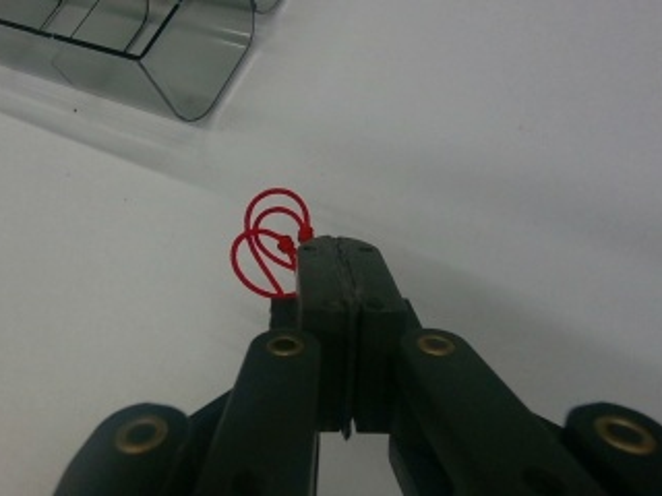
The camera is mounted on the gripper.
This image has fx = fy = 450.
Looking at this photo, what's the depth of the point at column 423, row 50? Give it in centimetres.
Close to 18.0 cm.

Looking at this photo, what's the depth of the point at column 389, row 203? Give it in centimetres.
Close to 15.8 cm.

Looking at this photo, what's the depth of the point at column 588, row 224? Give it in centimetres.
Close to 14.7 cm.

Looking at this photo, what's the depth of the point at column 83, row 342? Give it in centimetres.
Close to 15.6 cm.

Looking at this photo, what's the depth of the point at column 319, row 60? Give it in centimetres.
Close to 18.6 cm.

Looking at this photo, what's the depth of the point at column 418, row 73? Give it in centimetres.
Close to 17.7 cm.

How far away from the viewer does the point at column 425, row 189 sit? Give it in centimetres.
Close to 15.9 cm.

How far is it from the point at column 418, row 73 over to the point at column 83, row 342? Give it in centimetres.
~16.1 cm

